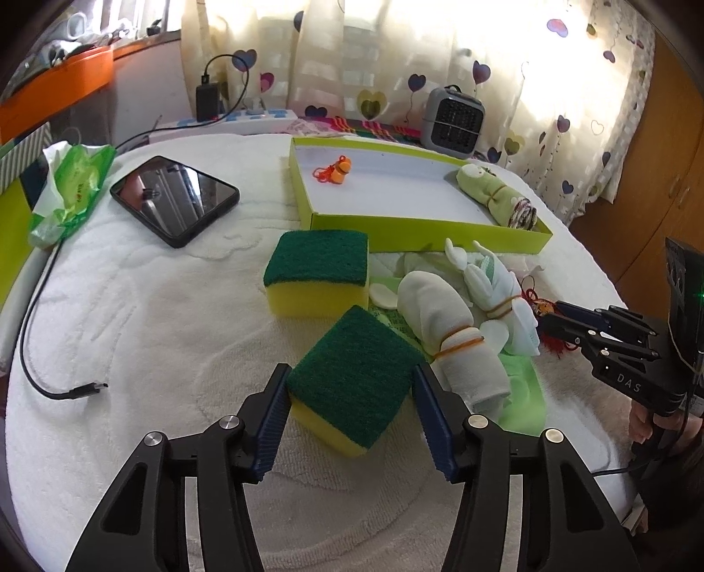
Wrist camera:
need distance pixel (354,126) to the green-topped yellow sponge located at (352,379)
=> The distance from pixel (354,126) to the green-topped yellow sponge located at (352,379) is 52.4 cm.
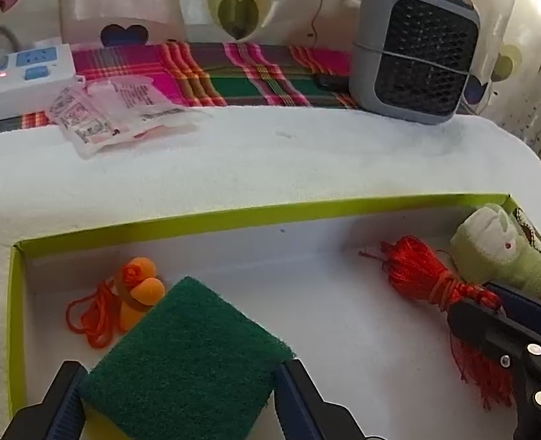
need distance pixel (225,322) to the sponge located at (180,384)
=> The distance from pixel (225,322) to the sponge located at (180,384) is 2.5 cm.
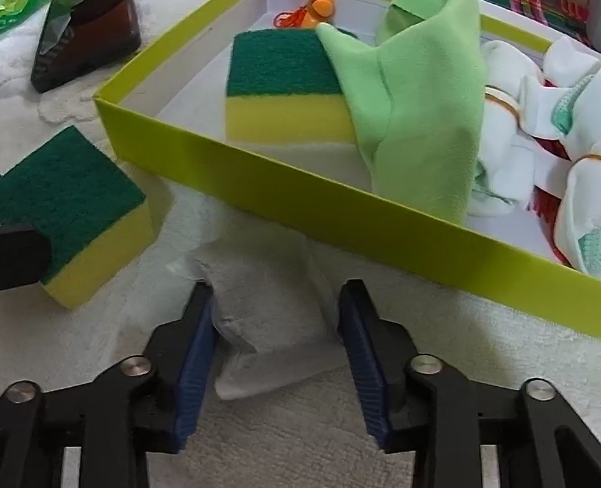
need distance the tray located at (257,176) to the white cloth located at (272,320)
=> The distance from the tray located at (257,176) to the white cloth located at (272,320) is 4.5 cm.
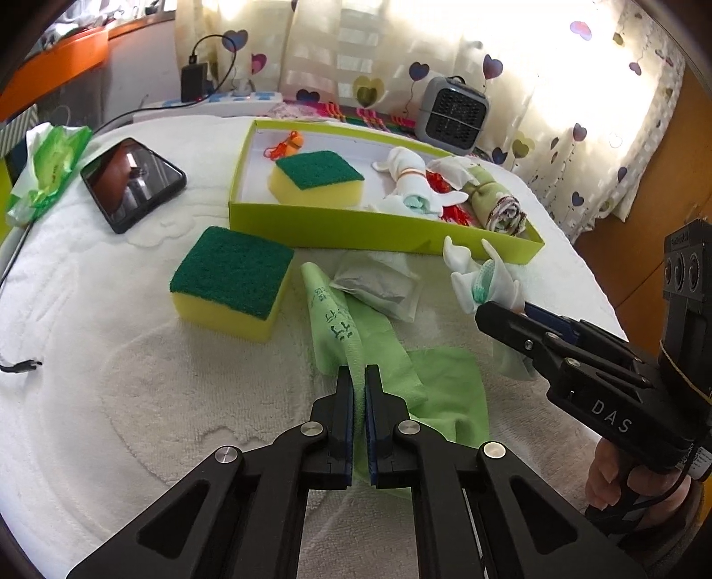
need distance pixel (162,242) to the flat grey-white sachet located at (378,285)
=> The distance from pixel (162,242) to the flat grey-white sachet located at (378,285) is 15.2 cm.
